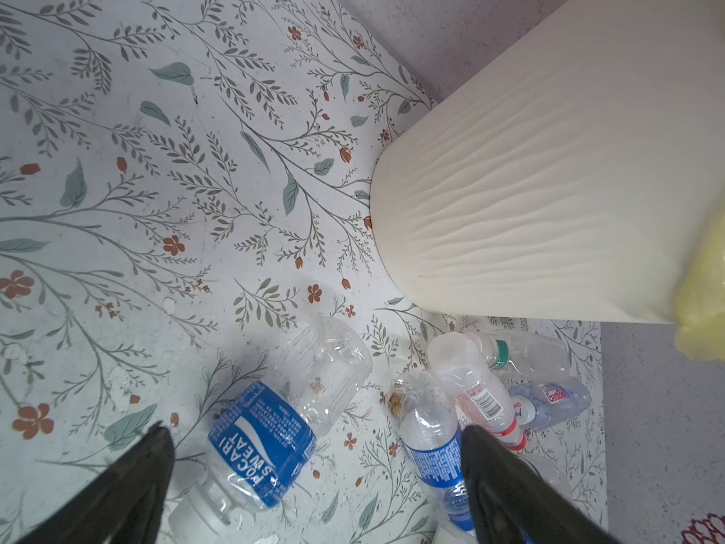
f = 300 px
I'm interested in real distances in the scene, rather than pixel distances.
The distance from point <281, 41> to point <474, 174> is 23.1 cm.
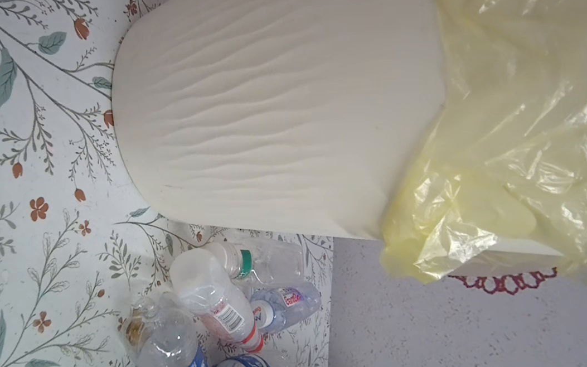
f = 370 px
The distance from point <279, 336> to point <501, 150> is 48.7 cm.
